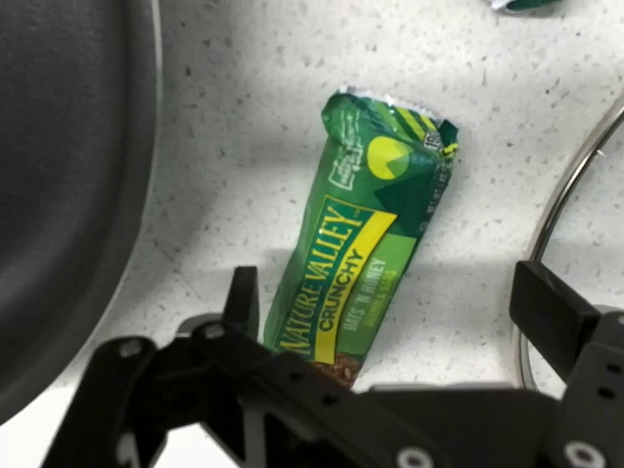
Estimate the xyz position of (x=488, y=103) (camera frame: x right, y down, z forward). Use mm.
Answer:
(61, -45, 167)

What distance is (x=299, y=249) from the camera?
17.1 cm

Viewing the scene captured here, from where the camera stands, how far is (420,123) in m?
0.16

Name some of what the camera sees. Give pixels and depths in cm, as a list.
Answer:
- granola bar [360, 234]: 15.8 cm

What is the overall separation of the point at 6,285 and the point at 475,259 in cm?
18.0

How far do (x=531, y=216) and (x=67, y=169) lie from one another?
0.565ft

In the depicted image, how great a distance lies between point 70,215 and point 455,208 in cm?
14.0

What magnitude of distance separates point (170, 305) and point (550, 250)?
15.7cm

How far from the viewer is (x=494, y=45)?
0.16 metres

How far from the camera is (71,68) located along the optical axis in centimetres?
14.5

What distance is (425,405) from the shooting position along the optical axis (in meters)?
0.09

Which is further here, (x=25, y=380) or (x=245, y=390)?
(x=25, y=380)

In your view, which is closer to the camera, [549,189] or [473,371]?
[549,189]

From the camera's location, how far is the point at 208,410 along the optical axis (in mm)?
109

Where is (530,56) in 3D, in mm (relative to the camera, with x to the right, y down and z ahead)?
(73, -60, 161)

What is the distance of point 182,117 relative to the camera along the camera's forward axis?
159 millimetres

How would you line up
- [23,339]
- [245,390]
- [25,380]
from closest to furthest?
[245,390]
[25,380]
[23,339]

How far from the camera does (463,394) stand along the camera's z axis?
9.3cm
